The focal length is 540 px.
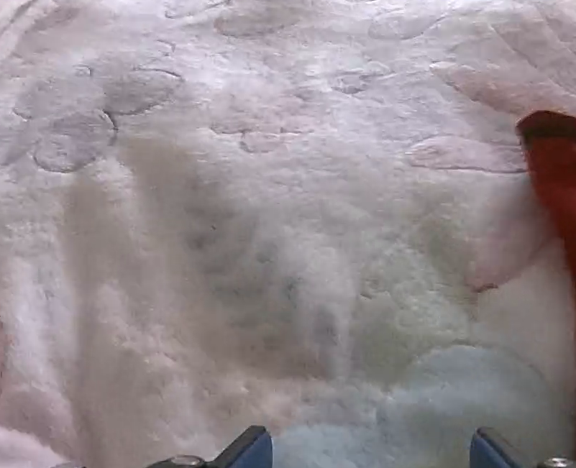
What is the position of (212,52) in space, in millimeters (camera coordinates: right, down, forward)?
(-62, -144, 412)

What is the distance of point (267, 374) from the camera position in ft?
0.691

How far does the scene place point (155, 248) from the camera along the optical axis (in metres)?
0.266

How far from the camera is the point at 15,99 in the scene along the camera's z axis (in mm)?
415

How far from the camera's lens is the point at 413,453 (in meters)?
0.180

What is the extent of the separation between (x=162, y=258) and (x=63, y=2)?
1.553 ft

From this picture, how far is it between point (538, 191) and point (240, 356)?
17.1 cm

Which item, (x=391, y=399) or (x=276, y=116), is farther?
(x=276, y=116)

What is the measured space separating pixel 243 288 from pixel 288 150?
96 millimetres

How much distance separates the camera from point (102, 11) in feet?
1.745

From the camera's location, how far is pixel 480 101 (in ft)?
1.115

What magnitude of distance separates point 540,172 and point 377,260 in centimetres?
10.4

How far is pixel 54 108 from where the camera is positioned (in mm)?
385

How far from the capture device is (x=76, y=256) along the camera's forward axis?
269 mm

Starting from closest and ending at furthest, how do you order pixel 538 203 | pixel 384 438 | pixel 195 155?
1. pixel 384 438
2. pixel 538 203
3. pixel 195 155

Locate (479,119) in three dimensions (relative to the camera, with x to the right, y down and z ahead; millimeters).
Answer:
(117, -75, 323)

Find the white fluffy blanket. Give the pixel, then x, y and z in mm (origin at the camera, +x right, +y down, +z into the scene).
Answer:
[231,185], at (-30, -26, 287)

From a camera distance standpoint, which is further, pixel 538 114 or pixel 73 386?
pixel 538 114
